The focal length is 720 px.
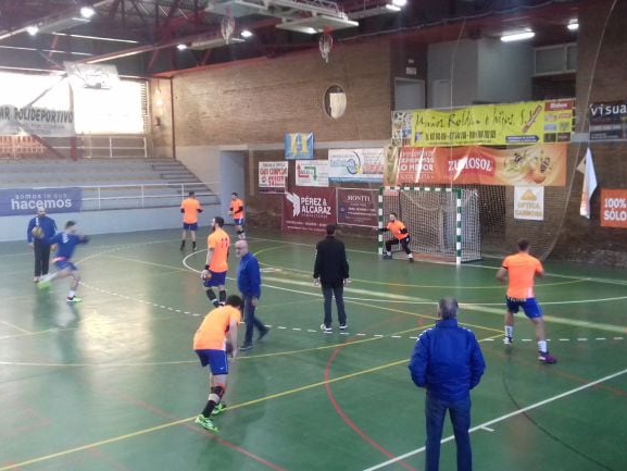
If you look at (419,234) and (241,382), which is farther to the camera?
(419,234)

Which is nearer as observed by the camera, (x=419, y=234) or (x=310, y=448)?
(x=310, y=448)

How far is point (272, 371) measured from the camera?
10600mm

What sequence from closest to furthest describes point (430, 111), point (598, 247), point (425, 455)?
point (425, 455), point (598, 247), point (430, 111)

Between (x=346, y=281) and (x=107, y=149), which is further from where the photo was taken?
(x=107, y=149)

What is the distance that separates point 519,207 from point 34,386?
1658 cm

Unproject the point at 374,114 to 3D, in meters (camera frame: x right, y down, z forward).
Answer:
(2.33, -4.61, 27.31)

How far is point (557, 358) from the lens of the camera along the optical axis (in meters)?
11.0

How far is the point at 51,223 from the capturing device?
18250mm

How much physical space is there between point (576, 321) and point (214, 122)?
25092mm

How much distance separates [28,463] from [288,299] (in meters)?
8.93

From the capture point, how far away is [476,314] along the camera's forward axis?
14.3 m

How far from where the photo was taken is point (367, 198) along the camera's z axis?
92.1 ft

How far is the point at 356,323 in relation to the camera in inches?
535

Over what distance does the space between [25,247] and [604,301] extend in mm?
20205

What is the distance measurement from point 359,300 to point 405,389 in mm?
6264

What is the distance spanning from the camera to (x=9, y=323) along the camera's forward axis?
14066mm

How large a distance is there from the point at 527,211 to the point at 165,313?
12643 mm

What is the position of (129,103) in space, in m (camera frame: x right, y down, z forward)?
(-9.85, -7.07, 38.98)

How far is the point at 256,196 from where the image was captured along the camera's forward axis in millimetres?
33652

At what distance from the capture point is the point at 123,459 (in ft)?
24.6

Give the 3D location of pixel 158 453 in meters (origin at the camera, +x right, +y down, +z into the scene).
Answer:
(-1.64, 2.29, 7.64)

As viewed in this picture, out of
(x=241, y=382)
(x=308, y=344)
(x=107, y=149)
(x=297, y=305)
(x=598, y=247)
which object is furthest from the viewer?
(x=107, y=149)
